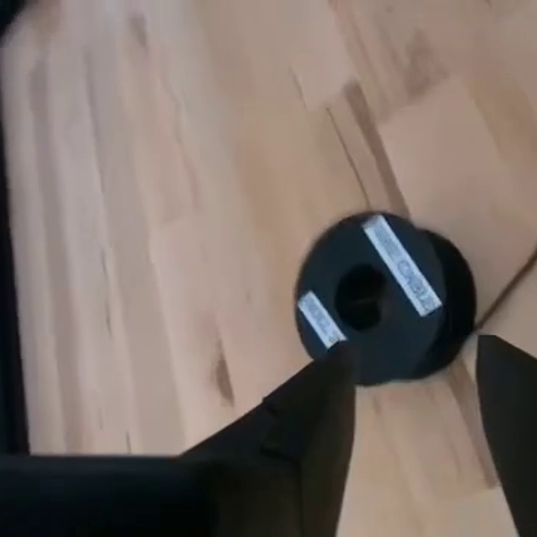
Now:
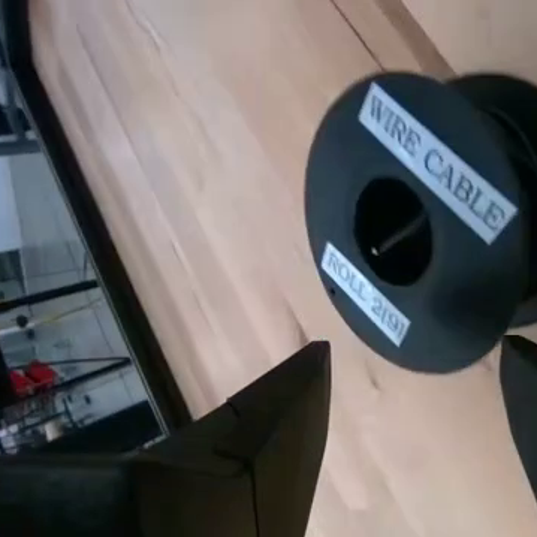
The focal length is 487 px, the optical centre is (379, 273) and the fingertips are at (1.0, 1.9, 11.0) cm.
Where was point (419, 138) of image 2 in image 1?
[399, 252]
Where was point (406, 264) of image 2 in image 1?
[360, 318]
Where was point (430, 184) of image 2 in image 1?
[398, 279]
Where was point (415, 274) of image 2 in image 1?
[366, 324]
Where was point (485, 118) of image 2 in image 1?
[437, 255]
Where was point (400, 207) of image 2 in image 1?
[367, 284]
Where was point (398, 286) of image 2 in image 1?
[353, 329]
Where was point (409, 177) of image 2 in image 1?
[386, 271]
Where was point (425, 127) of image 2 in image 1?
[404, 248]
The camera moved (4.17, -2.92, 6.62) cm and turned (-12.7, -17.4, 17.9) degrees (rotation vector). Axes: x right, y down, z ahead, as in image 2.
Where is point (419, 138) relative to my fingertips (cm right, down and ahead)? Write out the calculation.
Match in image 1: (399, 252)
Lens distortion: small
Without the rotation = (399, 252) rotated by (12.7, 17.4, -17.9) degrees = (529, 107)
Disparity in x = 529 - 419 = 110 px
Pixels from centre = 529 - 379 = 150 px
Depth = (focal length · move right - pixels from centre · move ahead) / disparity = (487 · 4.17 - 150 · 6.62) / 110 = (2030.79 - 993) / 110 = 1037.79 / 110 = 9.4 cm
Right of the camera = (x - centre x) · depth / focal length = (419 - 379) · 9.4 / 487 = 0.8 cm
Down from the camera = (y - centre y) · depth / focal length = (138 - 273) · 9.4 / 487 = -2.6 cm
Offset = (right, down, depth) - fingertips = (0.8, -2.6, 9.4) - (1.0, 1.9, 11.0) = (-0.2, -4.5, -1.6) cm
Would the fingertips close on that exact spot? no
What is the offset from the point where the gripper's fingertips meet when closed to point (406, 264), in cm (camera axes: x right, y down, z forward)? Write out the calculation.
Match in image 1: (360, 318)
Lens distortion: small
Without the rotation = (360, 318) rotated by (12.7, 17.4, -17.9) degrees = (508, 190)
Disparity in x = 508 - 406 = 102 px
Pixels from centre = 508 - 379 = 129 px
Depth = (focal length · move right - pixels from centre · move ahead) / disparity = (487 · 4.17 - 129 · 6.62) / 102 = (2030.79 - 853.98) / 102 = 1176.81 / 102 = 11.5 cm
Right of the camera = (x - centre x) · depth / focal length = (406 - 379) · 11.5 / 487 = 0.6 cm
Down from the camera = (y - centre y) · depth / focal length = (264 - 273) · 11.5 / 487 = -0.2 cm
Offset = (right, down, depth) - fingertips = (0.6, -0.2, 11.5) - (1.0, 1.9, 11.0) = (-0.4, -2.1, 0.5) cm
Would the fingertips close on that exact spot? maybe
